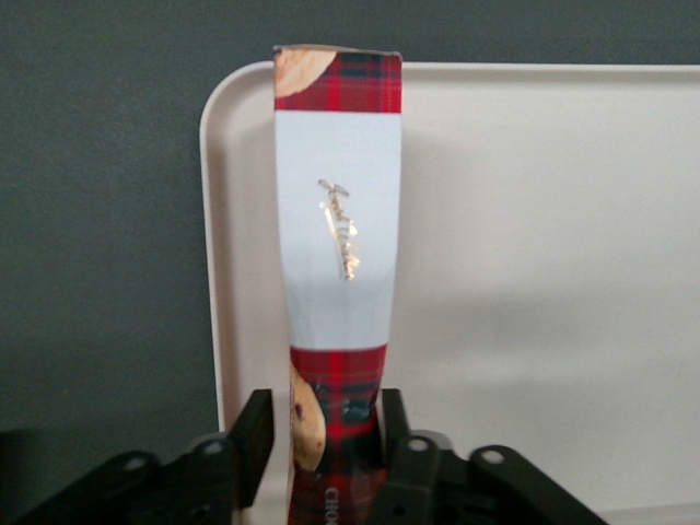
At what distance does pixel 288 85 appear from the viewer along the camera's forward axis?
4.72 inches

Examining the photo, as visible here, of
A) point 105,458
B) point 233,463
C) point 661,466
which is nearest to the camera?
point 233,463

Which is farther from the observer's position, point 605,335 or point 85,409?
point 605,335

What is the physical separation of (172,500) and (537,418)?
0.717ft

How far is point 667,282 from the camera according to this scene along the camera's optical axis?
0.249 m

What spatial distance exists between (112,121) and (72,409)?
147 millimetres

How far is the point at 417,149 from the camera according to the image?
222 millimetres

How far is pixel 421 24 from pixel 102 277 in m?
0.206

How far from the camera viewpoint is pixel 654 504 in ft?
0.866

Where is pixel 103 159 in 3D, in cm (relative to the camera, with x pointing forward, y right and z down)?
(20.6, -12.2, -5.3)

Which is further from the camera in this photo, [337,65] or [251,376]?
[251,376]

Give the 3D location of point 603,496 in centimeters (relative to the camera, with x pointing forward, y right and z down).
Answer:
(25.9, 15.4, 14.0)

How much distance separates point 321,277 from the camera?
131 mm

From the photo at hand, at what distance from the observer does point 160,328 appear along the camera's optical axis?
0.219m

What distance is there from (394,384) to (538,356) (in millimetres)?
85

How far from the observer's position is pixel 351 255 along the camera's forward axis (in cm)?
13.0

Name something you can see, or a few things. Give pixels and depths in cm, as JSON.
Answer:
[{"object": "red cookie box", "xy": [337, 263], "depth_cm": 13.0}, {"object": "tray", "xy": [547, 273], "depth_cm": 23.9}]

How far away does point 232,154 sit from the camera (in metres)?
0.210
